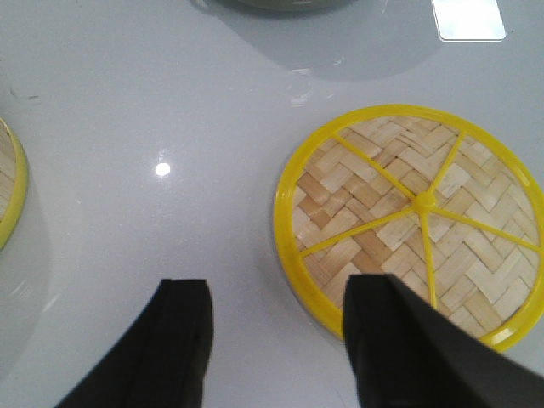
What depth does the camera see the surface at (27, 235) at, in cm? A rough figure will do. Its depth is about 35 cm.
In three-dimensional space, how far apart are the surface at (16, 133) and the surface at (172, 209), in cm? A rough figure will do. I get 17 cm.
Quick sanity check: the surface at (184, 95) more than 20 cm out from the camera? Yes.
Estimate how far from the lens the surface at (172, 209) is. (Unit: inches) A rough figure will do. I'd say 14 in.
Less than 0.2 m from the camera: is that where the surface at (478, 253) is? No.
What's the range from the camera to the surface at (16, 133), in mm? About 395 mm.
